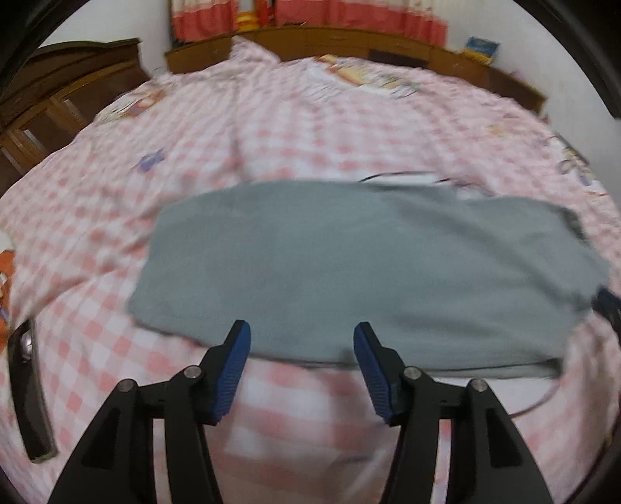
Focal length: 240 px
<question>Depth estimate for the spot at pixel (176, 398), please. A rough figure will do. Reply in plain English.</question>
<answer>From the viewpoint of this photo, the spot at pixel (176, 398) is 6 cm away.</answer>
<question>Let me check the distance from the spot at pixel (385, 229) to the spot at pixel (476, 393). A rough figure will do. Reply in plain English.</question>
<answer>Going straight from the spot at pixel (385, 229) to the spot at pixel (476, 393) covers 15 cm.</answer>
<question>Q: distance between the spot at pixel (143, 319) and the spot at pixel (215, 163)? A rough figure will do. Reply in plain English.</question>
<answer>The distance from the spot at pixel (143, 319) to the spot at pixel (215, 163) is 19 cm.</answer>
